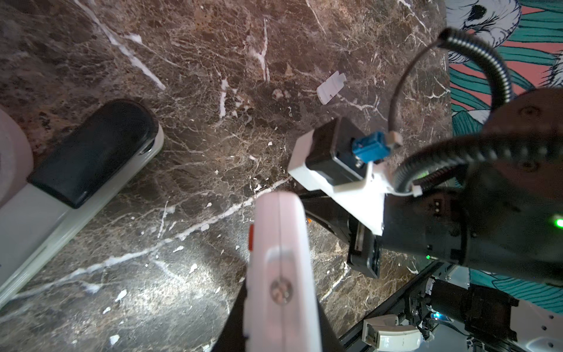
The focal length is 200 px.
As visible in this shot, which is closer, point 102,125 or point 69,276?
point 102,125

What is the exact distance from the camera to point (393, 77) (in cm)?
39.8

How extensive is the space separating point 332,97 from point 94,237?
0.305 metres

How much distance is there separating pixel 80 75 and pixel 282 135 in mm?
186

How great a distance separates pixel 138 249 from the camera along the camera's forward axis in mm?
165

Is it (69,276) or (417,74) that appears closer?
(69,276)

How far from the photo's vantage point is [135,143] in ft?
0.382

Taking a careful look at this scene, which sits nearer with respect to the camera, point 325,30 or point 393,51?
point 325,30

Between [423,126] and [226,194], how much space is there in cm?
49.4

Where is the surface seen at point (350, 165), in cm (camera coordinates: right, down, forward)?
(4.6, -0.2, 12.2)

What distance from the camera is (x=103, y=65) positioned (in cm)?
15.5

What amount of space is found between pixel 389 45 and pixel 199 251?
1.547 ft

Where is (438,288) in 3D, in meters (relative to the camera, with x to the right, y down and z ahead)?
(0.351, 0.238, 0.424)

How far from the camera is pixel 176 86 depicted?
18.3 centimetres

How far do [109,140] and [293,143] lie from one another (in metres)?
0.186

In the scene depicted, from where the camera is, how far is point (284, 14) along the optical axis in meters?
0.252

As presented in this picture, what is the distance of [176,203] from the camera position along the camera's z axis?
7.13 inches

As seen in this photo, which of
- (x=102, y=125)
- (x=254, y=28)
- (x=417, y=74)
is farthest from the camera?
(x=417, y=74)

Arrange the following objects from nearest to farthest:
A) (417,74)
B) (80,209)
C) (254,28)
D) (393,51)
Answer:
(80,209)
(254,28)
(393,51)
(417,74)

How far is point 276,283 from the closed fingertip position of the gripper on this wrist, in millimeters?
37

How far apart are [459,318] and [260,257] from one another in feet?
1.797

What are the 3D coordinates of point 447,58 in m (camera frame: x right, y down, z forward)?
(0.491, -0.295, 0.564)

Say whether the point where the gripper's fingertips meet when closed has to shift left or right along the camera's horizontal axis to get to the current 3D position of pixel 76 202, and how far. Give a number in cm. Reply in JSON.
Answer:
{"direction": "left", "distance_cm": 10.8}

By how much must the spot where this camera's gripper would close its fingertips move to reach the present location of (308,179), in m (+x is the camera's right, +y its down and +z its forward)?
(0.023, -0.045, 0.040)

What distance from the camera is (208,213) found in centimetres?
19.6

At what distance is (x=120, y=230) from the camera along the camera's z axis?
0.159 metres

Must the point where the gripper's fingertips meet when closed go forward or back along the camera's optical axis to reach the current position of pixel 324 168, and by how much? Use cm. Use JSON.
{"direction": "forward", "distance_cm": 2.7}
